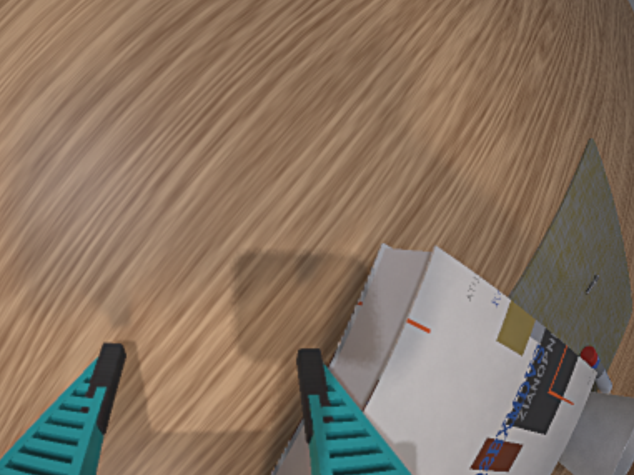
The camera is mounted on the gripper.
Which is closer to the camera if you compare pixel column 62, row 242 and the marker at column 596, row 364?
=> Pixel column 62, row 242
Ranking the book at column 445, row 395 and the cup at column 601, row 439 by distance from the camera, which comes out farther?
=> The cup
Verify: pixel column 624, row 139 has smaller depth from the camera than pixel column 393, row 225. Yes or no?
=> No
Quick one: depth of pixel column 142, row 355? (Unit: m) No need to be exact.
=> 0.11 meters
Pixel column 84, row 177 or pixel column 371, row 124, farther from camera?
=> Pixel column 371, row 124
